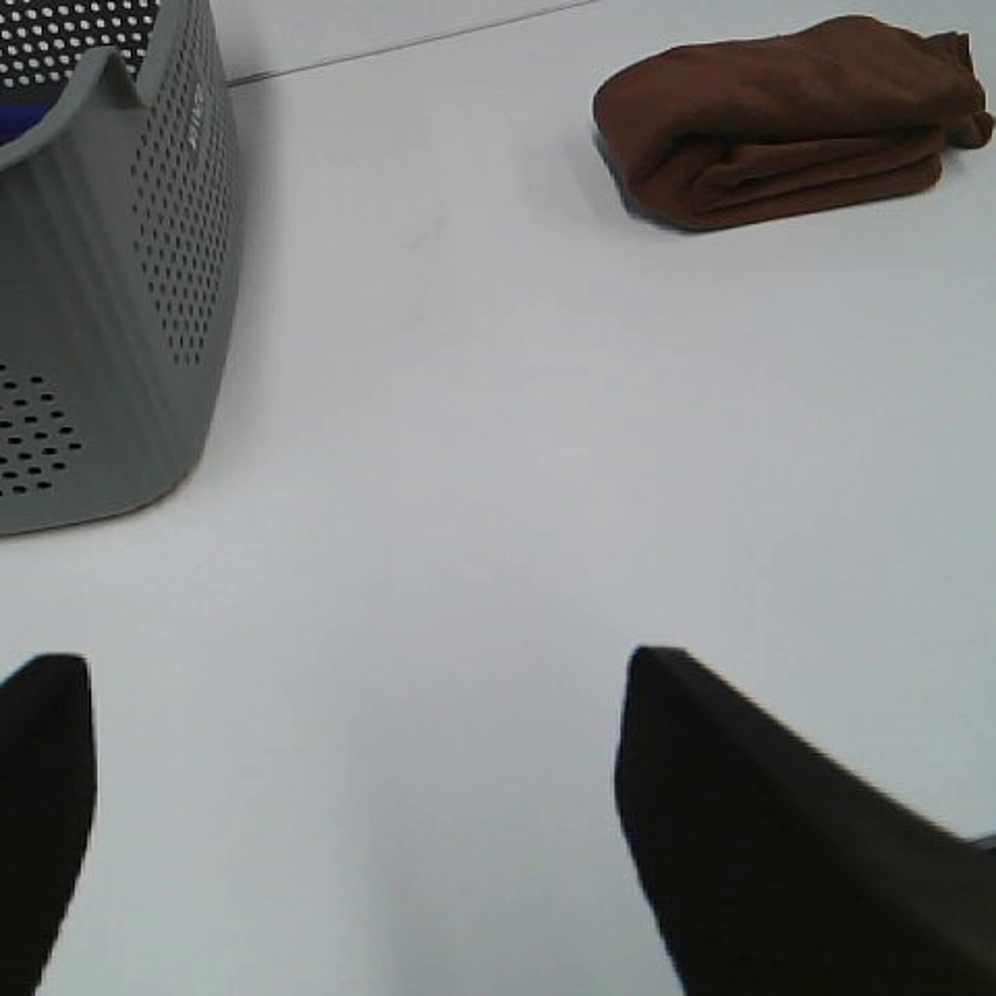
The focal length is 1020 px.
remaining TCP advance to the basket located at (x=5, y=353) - 26.6 centimetres.
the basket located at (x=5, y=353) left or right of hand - Left.
